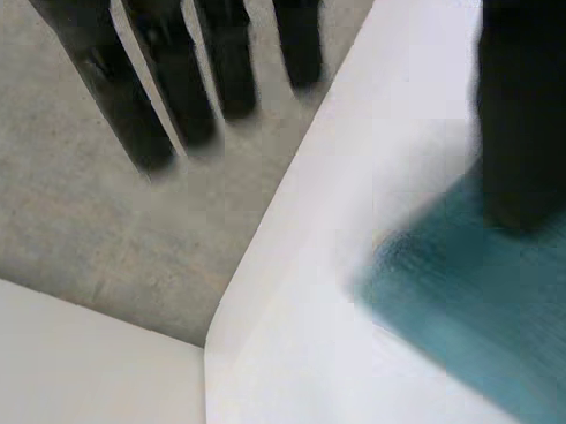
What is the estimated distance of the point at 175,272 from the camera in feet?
1.79

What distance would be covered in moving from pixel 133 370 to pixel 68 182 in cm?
21.2

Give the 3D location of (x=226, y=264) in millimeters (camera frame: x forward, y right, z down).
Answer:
(553, -68, 64)

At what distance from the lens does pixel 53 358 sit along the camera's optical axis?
419 mm

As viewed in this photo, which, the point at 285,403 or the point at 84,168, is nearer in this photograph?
the point at 285,403

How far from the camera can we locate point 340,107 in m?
0.46

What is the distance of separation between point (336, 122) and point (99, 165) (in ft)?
0.85

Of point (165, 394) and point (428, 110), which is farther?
point (165, 394)

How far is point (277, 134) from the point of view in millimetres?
522

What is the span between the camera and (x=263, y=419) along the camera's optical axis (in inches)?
12.68

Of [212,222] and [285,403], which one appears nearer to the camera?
[285,403]

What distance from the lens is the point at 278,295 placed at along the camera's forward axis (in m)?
0.40

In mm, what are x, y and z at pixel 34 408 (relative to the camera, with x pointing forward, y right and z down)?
(358, -195, 154)

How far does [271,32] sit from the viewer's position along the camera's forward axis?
0.49m

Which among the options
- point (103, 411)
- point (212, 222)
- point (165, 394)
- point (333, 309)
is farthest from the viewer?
point (212, 222)

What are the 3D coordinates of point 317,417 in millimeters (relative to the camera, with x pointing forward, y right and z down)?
(261, 20, 120)

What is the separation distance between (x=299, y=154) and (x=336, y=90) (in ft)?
0.27

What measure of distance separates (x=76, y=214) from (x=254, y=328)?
24.5cm

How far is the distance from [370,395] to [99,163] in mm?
393

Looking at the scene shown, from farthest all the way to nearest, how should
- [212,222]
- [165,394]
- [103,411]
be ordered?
[212,222] > [165,394] > [103,411]

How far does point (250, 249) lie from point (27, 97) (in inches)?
11.08

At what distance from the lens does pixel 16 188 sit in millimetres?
490

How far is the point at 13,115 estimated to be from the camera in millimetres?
470
